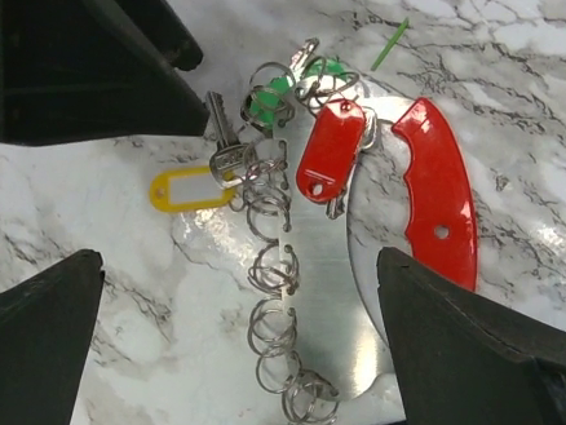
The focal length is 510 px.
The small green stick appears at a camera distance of 23.4 centimetres.
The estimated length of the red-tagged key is 4.9 centimetres.
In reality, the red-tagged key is 2.3 centimetres wide.
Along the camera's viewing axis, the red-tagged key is 23.1 centimetres out.
